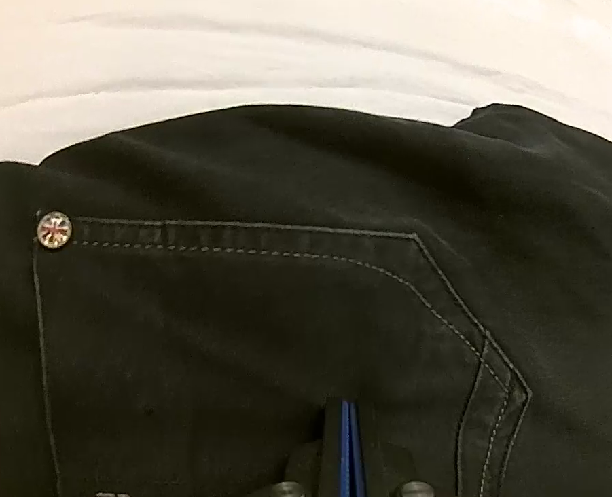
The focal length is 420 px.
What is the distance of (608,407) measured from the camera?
0.456ft

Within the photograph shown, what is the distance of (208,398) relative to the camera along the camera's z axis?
4.64 inches

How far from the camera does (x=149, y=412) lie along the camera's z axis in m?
0.113

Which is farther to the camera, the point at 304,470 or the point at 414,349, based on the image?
the point at 414,349

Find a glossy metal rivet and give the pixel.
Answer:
(55, 231)

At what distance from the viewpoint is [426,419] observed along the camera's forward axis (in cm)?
12.8

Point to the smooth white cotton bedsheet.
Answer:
[237,23]

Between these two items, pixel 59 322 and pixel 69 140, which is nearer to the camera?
pixel 59 322

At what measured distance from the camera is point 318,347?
0.129 meters

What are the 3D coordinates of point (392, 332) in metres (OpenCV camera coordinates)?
(0.029, 0.028, 0.135)

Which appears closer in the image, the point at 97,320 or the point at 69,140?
the point at 97,320

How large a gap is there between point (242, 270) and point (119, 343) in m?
0.045

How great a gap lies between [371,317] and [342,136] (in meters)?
0.075

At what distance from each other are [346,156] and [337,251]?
0.047 metres

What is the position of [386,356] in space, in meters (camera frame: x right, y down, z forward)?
(0.026, 0.035, 0.132)

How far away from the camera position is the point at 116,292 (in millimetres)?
122

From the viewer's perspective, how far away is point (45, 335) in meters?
0.113

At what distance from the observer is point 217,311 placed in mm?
127

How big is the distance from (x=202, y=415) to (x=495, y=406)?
10.2 centimetres
